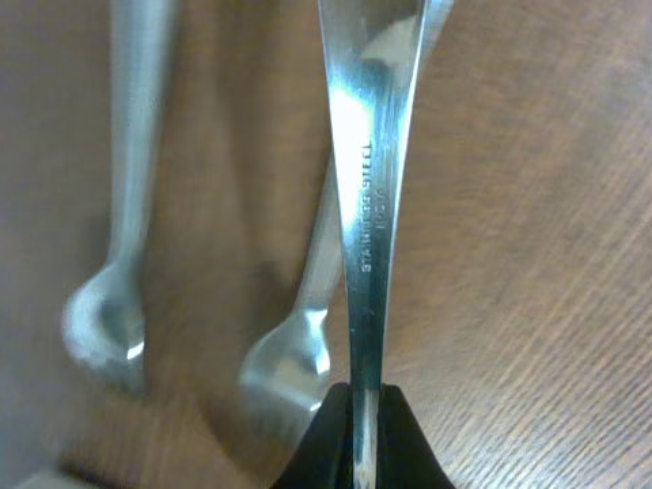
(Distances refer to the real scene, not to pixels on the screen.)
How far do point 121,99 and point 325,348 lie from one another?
0.100m

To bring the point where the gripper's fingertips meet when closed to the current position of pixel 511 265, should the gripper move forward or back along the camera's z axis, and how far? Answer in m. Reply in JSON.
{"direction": "forward", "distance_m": 0.024}

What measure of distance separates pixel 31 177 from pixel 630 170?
18.6cm

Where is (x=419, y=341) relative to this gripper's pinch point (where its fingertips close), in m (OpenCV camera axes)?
(0.022, -0.004, 0.043)

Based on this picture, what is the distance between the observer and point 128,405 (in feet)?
0.633

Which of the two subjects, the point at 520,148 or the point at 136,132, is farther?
the point at 136,132

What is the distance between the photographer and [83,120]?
0.474 ft

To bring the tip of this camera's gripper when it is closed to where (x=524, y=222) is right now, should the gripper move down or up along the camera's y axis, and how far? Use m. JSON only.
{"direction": "up", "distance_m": 0.040}

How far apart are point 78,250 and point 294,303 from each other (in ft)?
0.275

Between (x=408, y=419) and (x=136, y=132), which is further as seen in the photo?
(x=136, y=132)

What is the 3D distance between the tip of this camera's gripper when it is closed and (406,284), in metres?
0.046

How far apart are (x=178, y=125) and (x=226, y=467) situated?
0.141 metres

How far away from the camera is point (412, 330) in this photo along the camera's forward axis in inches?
5.37

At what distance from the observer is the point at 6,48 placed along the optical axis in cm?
14.4

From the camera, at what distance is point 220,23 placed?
11.9 cm

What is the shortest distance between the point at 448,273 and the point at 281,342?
64 mm

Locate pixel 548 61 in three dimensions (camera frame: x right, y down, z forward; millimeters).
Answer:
(52, -43, 98)

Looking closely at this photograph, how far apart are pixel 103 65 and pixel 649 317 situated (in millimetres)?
171

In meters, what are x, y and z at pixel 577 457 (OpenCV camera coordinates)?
(0.082, 0.069, 0.135)

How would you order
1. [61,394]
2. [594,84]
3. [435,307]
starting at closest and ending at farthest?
[594,84] → [435,307] → [61,394]

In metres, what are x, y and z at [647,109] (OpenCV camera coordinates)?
(0.074, -0.031, 0.095)

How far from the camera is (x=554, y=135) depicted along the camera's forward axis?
103 mm

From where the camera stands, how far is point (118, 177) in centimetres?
14.9

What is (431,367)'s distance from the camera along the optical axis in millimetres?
140

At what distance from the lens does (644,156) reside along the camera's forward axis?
0.323 ft

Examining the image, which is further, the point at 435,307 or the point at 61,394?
the point at 61,394

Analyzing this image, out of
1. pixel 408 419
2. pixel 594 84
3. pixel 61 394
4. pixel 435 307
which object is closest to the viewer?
pixel 408 419
